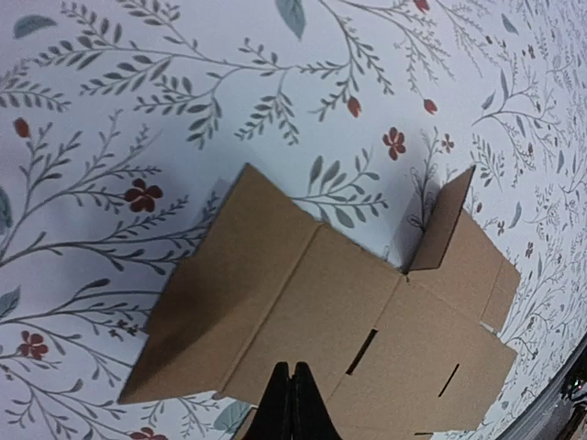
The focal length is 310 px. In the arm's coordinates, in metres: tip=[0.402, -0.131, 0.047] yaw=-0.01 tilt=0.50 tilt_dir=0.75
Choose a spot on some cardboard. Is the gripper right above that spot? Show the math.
Cardboard: pixel (276, 288)
Where the gripper would land: (252, 319)
Gap right in the image ≈ 0.012 m
Gap up in the image ≈ 0.014 m
Image right, in the arm's axes = (cos(yaw), sin(yaw)) = (cos(-0.01), sin(-0.01)) = (1.000, -0.010)
Image up, in the arm's axes = (-sin(yaw), cos(yaw)) = (0.010, 1.000)
Move = gap right × image right + gap up × image up = 0.012 × (1.000, -0.010) + 0.014 × (0.010, 1.000) = (0.012, 0.014) m
Goal = tip + move = (0.402, -0.131) + (0.012, 0.014) = (0.414, -0.117) m
Distance to move = √(0.012² + 0.014²) = 0.018 m
Lined up (within 0.02 m)? 0.018 < 0.02, so yes
